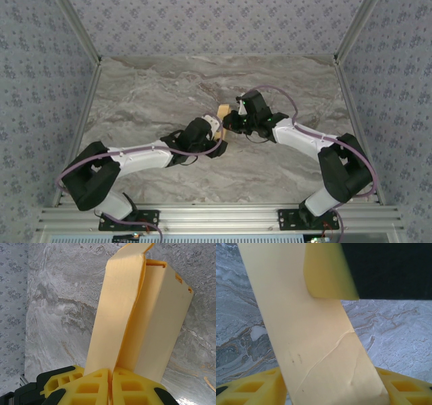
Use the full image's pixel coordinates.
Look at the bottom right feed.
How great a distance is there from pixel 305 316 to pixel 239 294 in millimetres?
154

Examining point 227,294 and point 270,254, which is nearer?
point 270,254

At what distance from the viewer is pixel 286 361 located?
62 mm

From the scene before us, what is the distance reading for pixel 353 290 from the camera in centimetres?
4.2

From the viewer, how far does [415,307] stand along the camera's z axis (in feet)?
0.725

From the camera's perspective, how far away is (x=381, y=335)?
192mm

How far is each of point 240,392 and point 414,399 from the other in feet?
0.262

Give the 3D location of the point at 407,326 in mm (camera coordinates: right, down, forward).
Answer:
(128, 4, 205)

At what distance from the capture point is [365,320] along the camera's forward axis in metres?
0.196

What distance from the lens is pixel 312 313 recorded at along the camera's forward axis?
69mm

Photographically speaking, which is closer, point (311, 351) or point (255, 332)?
point (311, 351)

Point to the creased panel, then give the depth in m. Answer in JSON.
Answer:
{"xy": [317, 344], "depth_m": 0.065}

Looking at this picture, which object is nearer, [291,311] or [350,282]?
[350,282]

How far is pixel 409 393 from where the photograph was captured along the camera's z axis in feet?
0.190

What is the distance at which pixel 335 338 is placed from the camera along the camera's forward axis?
0.067 meters

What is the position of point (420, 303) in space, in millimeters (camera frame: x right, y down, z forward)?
(163, -36, 226)

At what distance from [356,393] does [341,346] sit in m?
0.022

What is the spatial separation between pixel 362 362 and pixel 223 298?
0.190 metres
